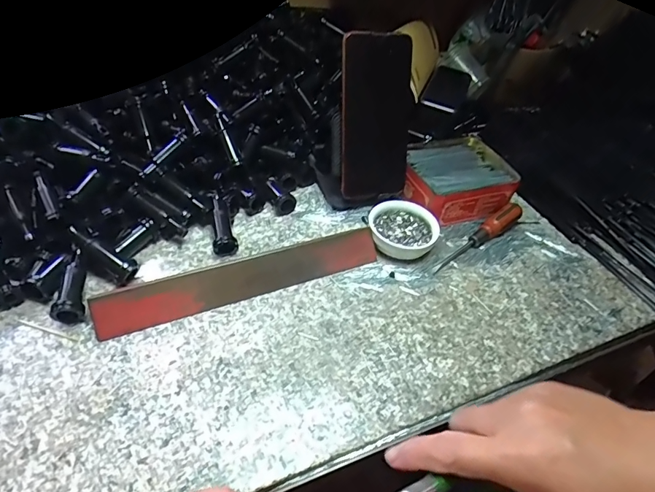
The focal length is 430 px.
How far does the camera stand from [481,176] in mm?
517

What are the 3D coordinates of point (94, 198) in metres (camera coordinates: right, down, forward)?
(-0.222, -0.045, 0.409)

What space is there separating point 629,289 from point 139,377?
484mm

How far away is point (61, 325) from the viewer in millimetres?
352

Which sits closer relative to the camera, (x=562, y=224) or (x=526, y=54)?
(x=562, y=224)

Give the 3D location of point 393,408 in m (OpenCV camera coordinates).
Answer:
(0.051, 0.126, 0.333)

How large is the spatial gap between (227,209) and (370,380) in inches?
9.08

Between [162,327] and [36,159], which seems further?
[36,159]

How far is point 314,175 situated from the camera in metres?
0.52

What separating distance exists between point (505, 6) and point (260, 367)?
0.69 meters

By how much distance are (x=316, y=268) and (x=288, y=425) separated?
0.476 feet

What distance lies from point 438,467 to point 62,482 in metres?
0.23

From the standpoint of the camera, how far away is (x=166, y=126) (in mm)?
475

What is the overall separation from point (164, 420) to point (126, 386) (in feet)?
0.14

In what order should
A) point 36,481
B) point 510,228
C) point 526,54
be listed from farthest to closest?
point 526,54
point 510,228
point 36,481

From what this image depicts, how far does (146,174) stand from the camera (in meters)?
0.44

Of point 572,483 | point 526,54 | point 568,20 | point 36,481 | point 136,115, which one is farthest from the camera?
point 568,20

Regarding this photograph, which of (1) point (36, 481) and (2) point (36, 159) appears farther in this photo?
(2) point (36, 159)

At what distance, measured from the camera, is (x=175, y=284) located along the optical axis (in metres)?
0.36

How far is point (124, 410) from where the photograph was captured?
310mm

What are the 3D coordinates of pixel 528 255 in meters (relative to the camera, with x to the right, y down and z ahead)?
(0.223, 0.011, 0.476)

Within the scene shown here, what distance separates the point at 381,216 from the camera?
47.5 centimetres

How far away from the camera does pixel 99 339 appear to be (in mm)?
347
